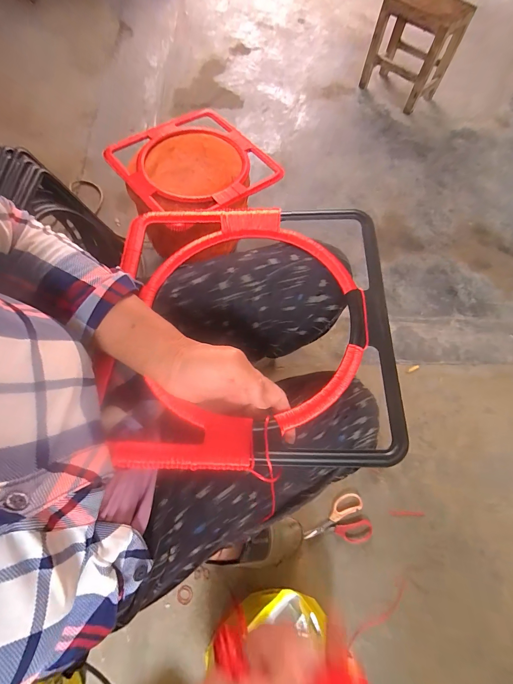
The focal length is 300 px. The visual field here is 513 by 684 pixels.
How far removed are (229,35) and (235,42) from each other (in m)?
0.051

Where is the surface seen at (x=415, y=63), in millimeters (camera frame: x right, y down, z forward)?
(672, -1177, 1260)

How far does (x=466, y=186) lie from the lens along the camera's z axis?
1.064 meters

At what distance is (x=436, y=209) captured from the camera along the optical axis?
1.060 metres

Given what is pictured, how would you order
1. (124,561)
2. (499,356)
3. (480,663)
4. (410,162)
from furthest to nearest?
(410,162)
(499,356)
(480,663)
(124,561)

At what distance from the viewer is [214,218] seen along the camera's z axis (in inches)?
16.30

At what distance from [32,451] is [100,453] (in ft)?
0.155

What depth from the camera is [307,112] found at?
3.899ft

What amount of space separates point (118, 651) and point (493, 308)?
4.200 feet

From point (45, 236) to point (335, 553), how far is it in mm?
745

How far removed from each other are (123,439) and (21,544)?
117 mm

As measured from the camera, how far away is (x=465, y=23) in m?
1.013

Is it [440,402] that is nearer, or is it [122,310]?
[122,310]

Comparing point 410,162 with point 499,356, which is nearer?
point 499,356

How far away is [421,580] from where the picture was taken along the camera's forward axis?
627 millimetres

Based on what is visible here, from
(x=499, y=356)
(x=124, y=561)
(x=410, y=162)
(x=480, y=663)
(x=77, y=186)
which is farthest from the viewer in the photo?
(x=410, y=162)

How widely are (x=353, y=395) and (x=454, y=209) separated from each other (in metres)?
1.023

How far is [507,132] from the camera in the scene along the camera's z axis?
1.224 metres

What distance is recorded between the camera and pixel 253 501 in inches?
12.74

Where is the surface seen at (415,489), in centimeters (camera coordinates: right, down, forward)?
(36.5, 33.9, 68.7)

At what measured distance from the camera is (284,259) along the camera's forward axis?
1.244 ft

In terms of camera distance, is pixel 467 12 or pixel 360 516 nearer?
pixel 360 516

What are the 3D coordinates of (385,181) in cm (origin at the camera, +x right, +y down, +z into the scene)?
(47.8, -59.3, 110.6)
